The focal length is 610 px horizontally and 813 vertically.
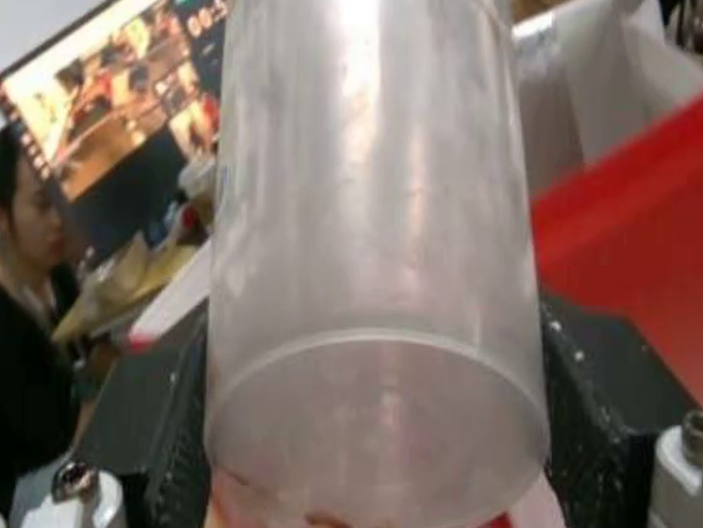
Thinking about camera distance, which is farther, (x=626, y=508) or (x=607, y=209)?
(x=607, y=209)

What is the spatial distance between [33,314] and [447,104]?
165.2 cm

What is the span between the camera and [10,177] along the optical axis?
1.342m

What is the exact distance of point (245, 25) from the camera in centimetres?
11.9

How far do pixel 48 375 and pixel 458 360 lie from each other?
1667 mm

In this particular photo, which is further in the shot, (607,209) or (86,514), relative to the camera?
(607,209)

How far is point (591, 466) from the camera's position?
96 millimetres

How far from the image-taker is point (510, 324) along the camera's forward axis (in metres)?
0.100

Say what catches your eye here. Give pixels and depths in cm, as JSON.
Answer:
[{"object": "cup", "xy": [374, 202], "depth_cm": 9.6}]

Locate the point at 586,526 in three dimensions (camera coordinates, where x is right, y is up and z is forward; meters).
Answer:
(0.037, -0.031, 0.098)

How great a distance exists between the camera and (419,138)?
0.101 metres

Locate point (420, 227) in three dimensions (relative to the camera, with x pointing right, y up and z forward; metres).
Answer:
(0.011, 0.004, 0.095)

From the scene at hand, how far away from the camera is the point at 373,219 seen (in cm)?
9.5

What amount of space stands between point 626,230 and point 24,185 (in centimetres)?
142.5

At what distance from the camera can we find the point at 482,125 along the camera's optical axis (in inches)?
4.26

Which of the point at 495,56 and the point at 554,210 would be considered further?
the point at 554,210

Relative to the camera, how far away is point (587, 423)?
0.314 ft
